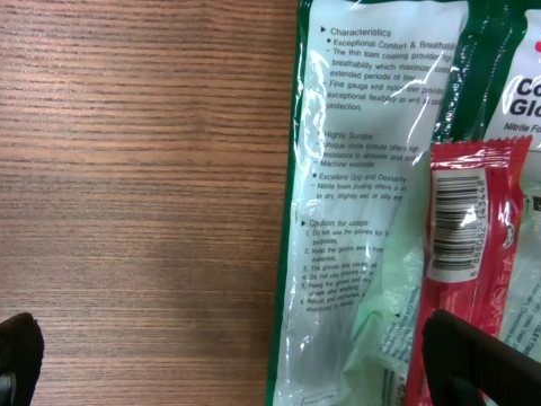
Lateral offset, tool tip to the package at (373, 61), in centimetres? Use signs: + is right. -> 4.8
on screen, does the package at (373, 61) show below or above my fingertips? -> above
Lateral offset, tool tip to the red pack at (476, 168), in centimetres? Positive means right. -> 6.7
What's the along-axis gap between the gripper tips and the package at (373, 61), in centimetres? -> 6.2
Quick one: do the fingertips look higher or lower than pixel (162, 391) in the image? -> higher
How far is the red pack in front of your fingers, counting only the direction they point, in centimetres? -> 2.3
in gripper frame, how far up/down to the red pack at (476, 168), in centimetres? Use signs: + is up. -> 3.7
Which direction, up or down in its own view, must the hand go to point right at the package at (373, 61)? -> up
